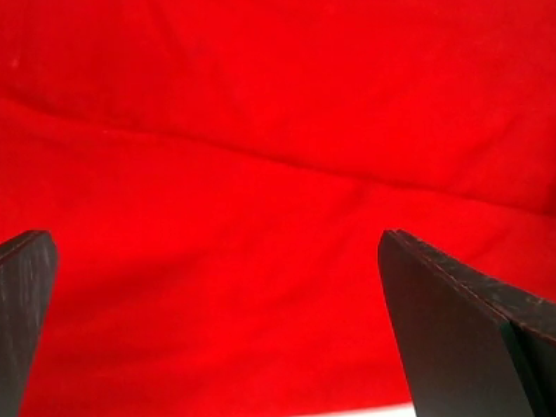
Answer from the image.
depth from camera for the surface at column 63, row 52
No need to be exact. approx. 8 in
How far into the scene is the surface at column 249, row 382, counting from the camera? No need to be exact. approx. 10 in
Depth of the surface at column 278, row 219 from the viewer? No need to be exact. approx. 10 in
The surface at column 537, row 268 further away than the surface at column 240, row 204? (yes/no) yes
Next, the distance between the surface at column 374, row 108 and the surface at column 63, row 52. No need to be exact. approx. 6 in
